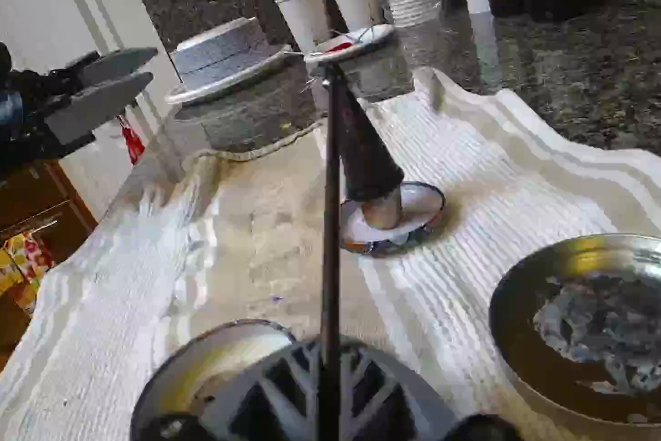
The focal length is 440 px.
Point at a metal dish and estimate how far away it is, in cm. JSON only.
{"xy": [191, 376], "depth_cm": 14.9}
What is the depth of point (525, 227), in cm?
19.3
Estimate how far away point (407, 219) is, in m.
0.216
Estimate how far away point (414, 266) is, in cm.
19.4
